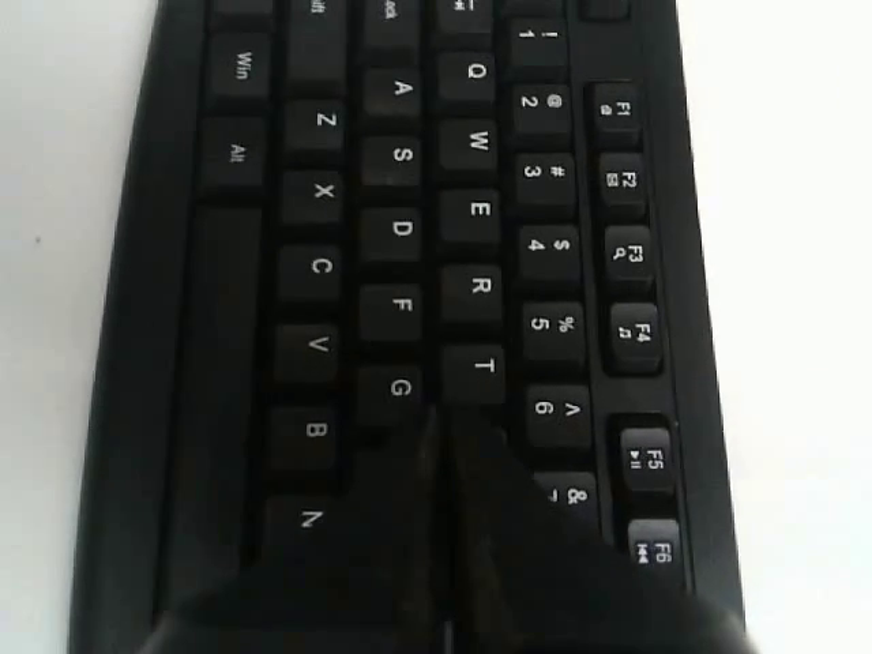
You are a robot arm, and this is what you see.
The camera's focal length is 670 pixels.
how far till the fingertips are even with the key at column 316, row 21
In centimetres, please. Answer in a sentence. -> Only counting the approach direction, the key at column 316, row 21 is forward of the fingertip plane by 8.7 centimetres.
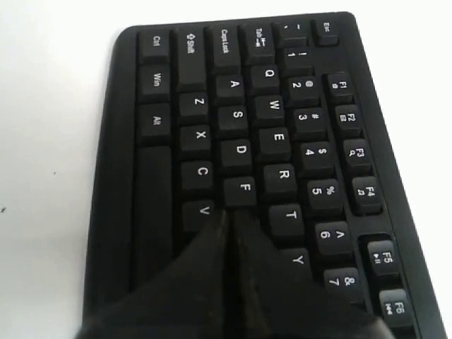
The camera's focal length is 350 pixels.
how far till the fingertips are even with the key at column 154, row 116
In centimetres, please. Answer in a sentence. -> Only counting the approach direction, the key at column 154, row 116 is forward of the fingertip plane by 6.9 centimetres.
